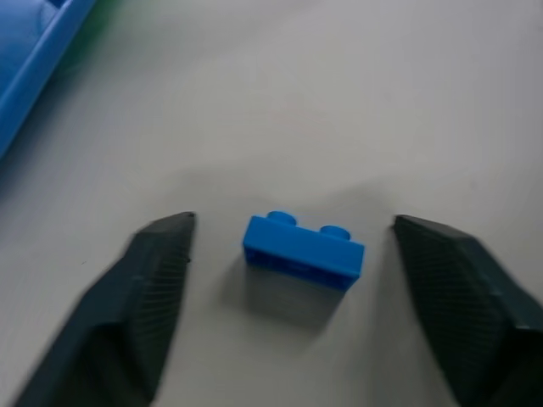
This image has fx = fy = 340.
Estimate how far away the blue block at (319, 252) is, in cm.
8.6
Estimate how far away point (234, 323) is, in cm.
9.3
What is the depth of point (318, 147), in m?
0.12
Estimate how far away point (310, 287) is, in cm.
9.8
